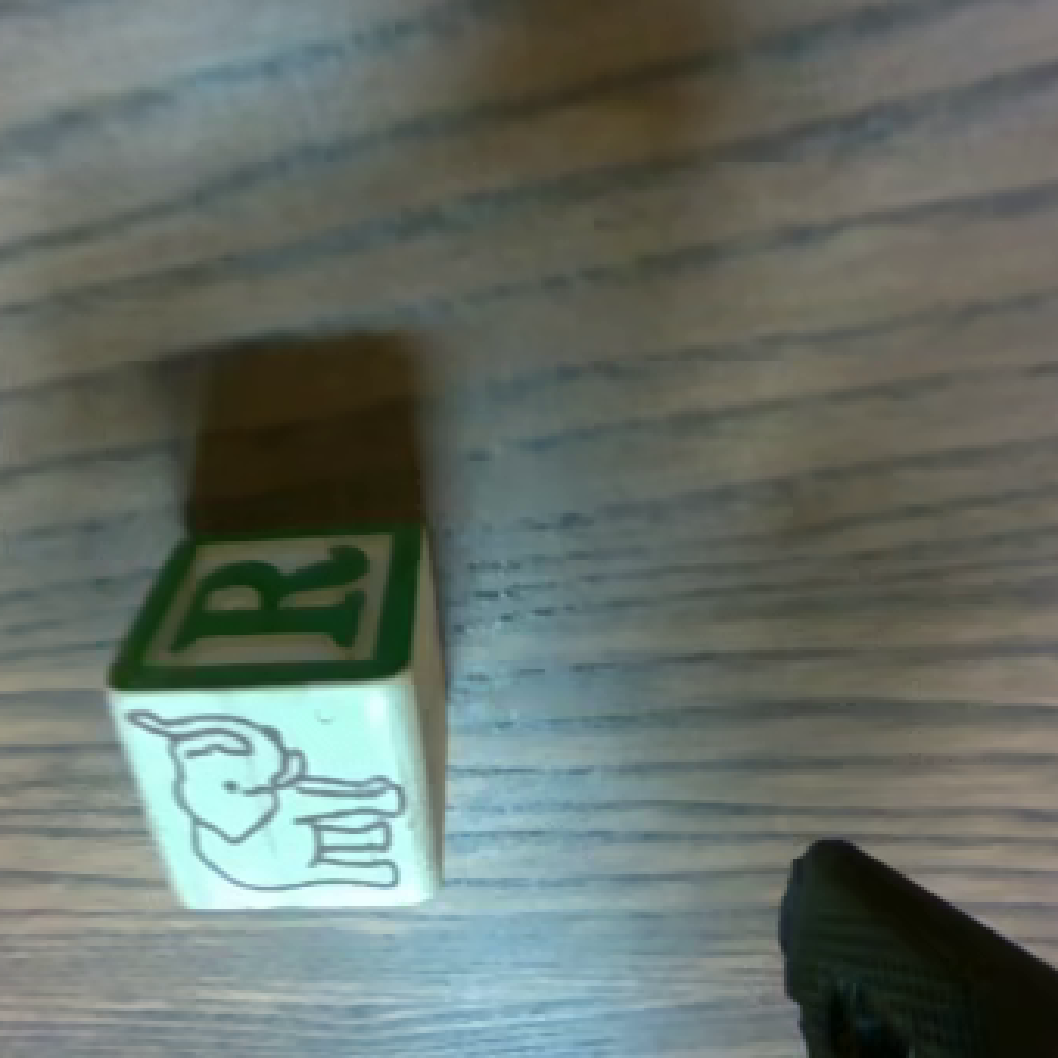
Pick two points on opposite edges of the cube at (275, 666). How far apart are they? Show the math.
Real size ≈ 4.0 cm
Endpoints: (273, 533), (281, 903)
Apparent size = √((281 − 273)² + (903 − 533)²) = 370 px
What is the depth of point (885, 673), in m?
0.122
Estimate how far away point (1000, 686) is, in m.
0.122
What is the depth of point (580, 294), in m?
0.102
